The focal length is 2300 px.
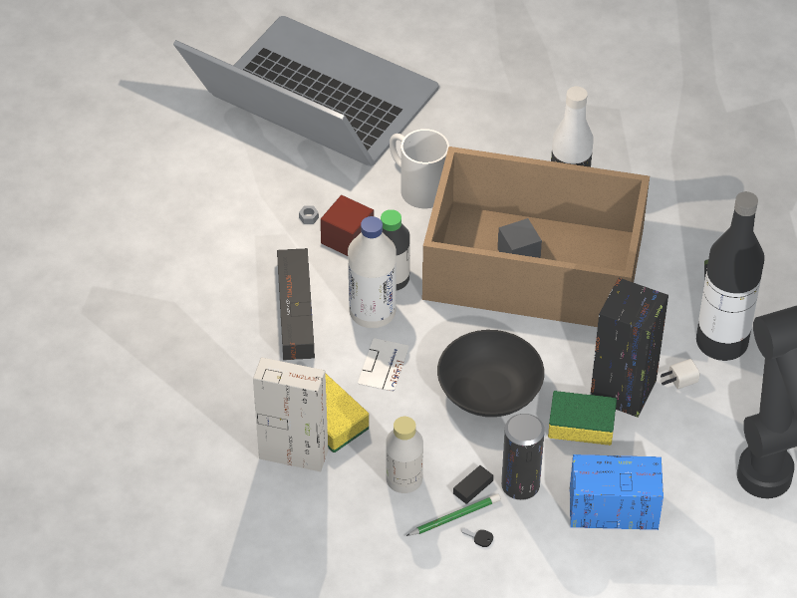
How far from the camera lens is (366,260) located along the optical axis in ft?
10.61

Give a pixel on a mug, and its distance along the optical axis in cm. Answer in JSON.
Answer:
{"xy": [420, 164], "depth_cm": 341.3}

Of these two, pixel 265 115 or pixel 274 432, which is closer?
pixel 274 432

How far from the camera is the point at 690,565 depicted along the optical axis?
3.08 m

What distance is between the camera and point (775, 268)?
11.192 feet

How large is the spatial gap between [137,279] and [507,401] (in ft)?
1.92

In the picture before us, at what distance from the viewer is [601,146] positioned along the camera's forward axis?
357.2cm

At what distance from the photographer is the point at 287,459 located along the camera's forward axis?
10.402 ft

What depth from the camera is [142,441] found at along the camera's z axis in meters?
3.21

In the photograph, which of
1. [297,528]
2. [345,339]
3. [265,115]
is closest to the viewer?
[297,528]

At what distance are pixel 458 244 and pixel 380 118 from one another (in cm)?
28.1

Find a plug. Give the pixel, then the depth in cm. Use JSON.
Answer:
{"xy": [682, 374], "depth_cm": 324.9}

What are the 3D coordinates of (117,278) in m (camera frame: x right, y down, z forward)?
(-0.416, -0.030, 3.397)

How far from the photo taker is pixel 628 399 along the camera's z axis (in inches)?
126.48

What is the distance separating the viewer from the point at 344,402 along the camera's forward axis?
10.516 feet

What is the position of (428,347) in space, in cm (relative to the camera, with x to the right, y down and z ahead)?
(4.4, 7.0, 331.4)

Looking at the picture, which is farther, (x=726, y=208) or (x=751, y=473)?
(x=726, y=208)

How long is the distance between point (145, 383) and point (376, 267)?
1.209 feet

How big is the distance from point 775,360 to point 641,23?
0.95m
